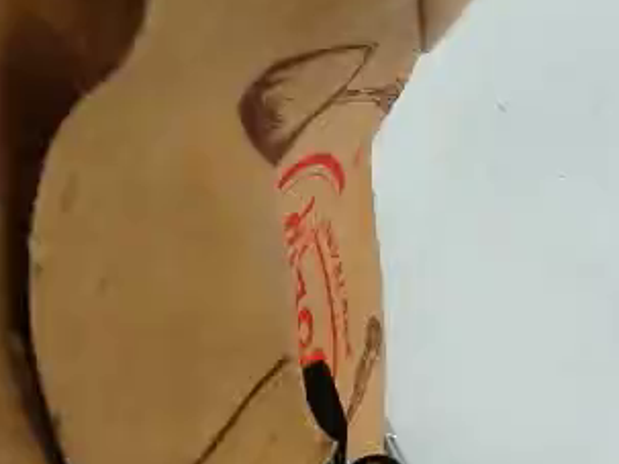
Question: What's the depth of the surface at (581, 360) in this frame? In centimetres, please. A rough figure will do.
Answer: The surface at (581, 360) lies at roughly 90 centimeters from the camera.

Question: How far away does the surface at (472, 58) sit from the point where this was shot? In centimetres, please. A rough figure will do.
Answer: The camera is separated from the surface at (472, 58) by 79 centimeters.

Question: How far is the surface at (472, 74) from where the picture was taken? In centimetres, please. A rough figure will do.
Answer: In this image, the depth of the surface at (472, 74) is roughly 79 centimeters.

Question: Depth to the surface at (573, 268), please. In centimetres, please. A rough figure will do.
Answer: The surface at (573, 268) appears at a camera distance of 86 centimeters.

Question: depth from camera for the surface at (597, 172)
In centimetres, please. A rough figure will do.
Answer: The range from the camera to the surface at (597, 172) is 84 centimeters.

